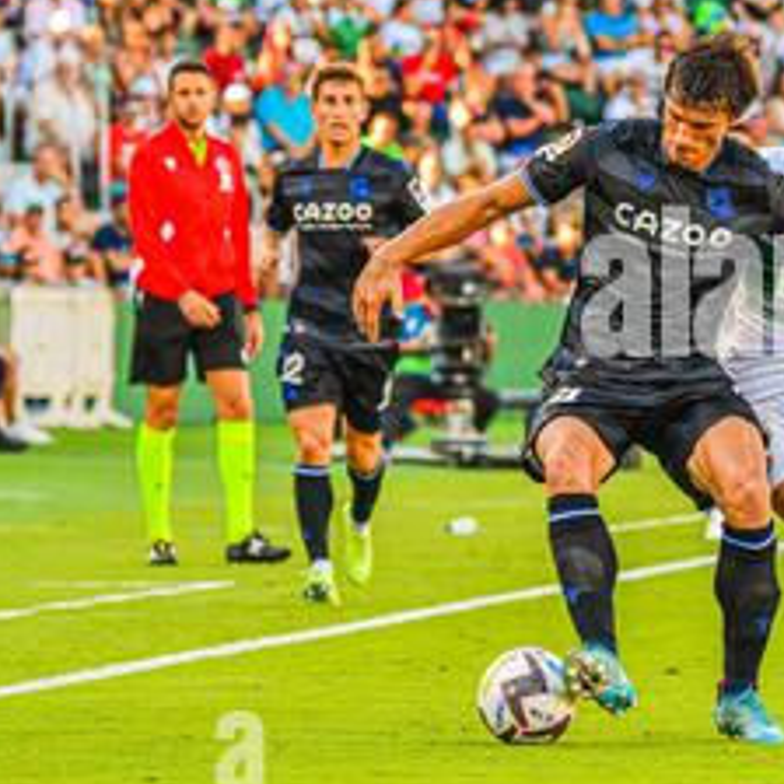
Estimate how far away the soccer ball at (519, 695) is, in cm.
1216.4
